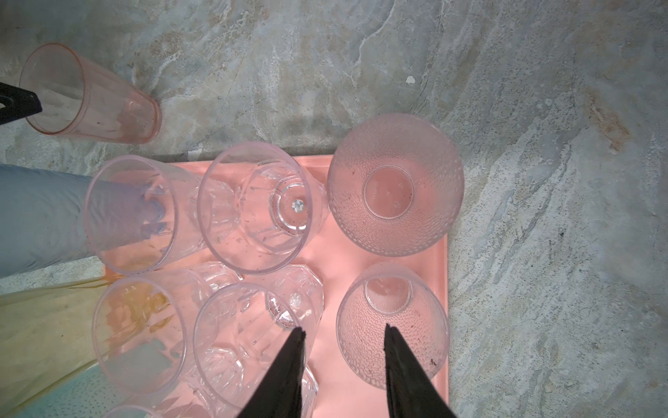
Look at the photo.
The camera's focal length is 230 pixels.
Q1. What depth does the camera see point (x=454, y=250) at? Reply in plain English.
A1. About 225 millimetres from the camera.

Q2. How far back from the lens is point (x=357, y=39)? Reply in plain English.
A2. 237 millimetres or so.

Q3. Determine the distance from point (x=275, y=58) to point (x=596, y=44). Reply in plain English.
A3. They're about 297 millimetres apart.

Q4. Let me know whether point (x=459, y=71) is farther from the camera than 400 millimetres. Reply YES or NO.
A4. NO

Q5. Give me the depth of point (x=275, y=58). Reply in plain English.
A5. Close to 251 millimetres.

Q6. So how far away from us is point (x=596, y=44) in this picture? Reply in plain English.
A6. 204 millimetres, roughly.

